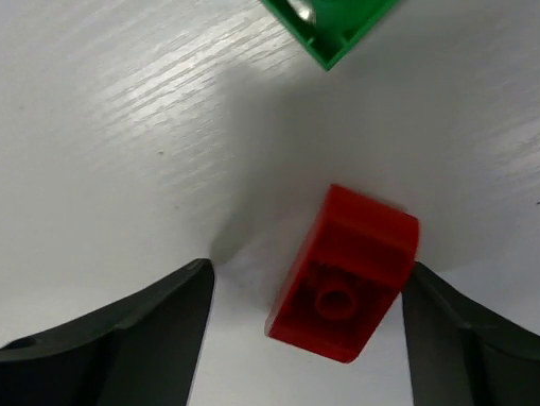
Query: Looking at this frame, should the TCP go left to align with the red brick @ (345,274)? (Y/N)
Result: N.
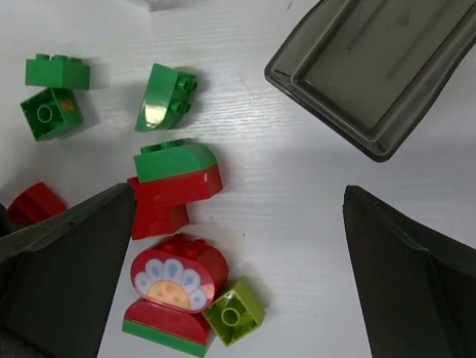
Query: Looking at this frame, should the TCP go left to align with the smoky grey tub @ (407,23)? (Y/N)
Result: N.
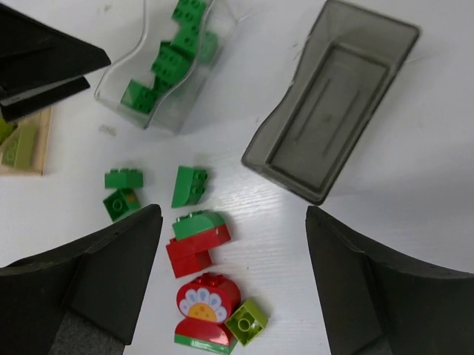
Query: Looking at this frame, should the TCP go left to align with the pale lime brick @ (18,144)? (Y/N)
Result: Y.
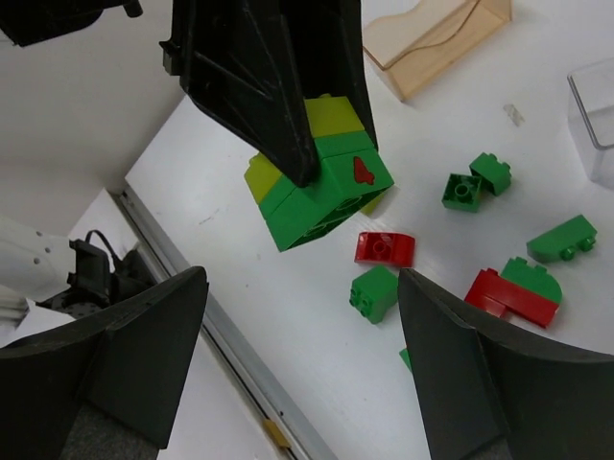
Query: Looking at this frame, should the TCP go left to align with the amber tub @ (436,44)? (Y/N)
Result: N.
